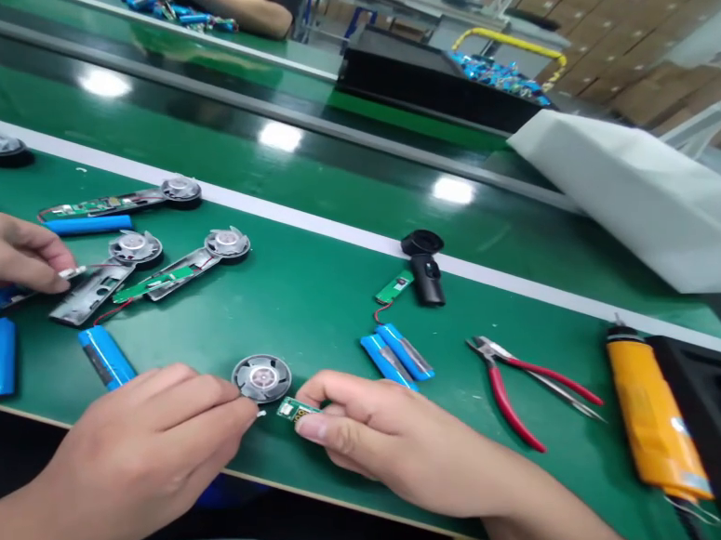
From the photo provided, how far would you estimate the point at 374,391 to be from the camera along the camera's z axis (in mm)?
174

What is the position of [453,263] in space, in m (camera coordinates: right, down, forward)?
(0.107, -0.009, 0.400)

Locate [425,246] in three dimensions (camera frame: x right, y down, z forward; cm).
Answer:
(7.1, -3.5, 37.4)

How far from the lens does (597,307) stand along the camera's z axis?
1.485 feet

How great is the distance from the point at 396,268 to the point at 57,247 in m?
0.326

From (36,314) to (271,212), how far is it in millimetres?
261

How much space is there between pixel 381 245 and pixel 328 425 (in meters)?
0.264

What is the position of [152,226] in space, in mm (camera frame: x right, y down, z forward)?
(-213, -62, 261)

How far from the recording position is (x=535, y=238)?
2.459 ft

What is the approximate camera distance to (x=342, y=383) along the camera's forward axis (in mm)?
178

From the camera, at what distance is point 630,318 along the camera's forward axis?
44.2 cm

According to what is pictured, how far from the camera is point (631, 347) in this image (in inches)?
15.34

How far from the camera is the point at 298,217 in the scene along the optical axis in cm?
35.2

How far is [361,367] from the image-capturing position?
0.258 meters

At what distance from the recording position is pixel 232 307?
0.242 meters

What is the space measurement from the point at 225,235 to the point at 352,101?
0.692 metres
